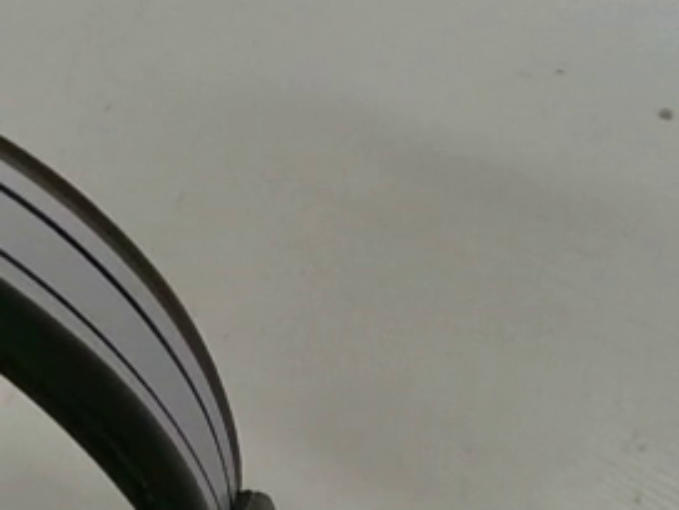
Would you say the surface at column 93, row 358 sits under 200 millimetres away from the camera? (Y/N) Y
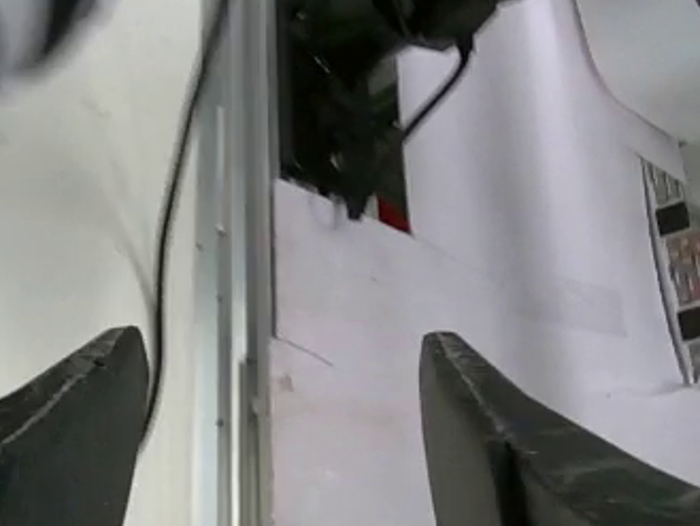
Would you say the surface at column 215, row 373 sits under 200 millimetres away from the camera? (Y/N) N
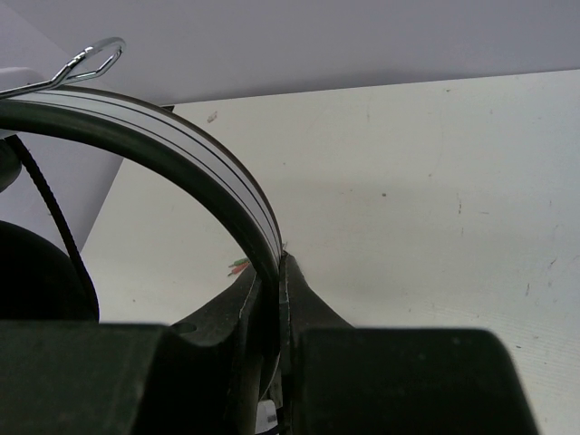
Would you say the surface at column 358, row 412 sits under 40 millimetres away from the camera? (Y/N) Y
